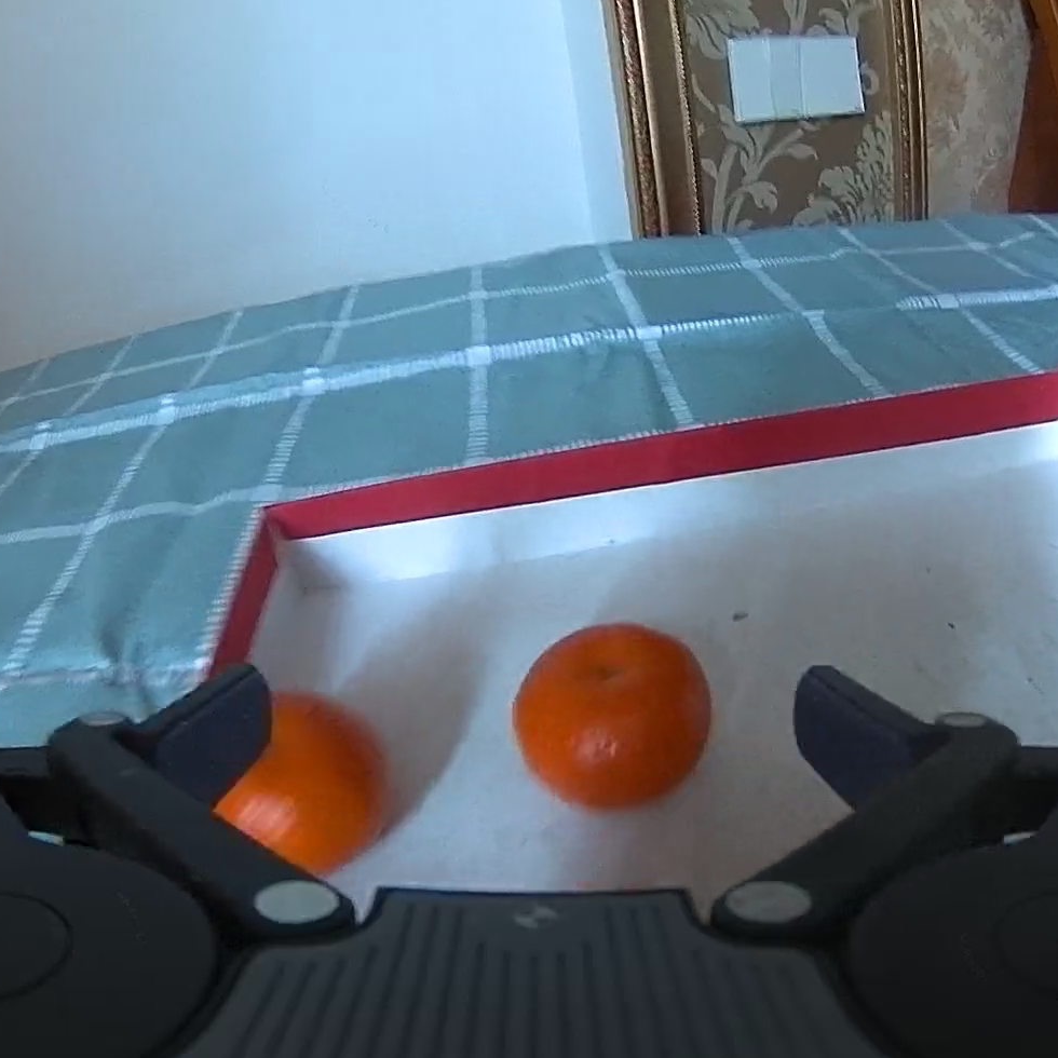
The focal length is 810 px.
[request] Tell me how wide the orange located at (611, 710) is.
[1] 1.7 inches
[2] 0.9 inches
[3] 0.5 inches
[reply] 1
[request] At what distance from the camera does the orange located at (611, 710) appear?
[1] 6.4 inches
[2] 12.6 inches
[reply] 1
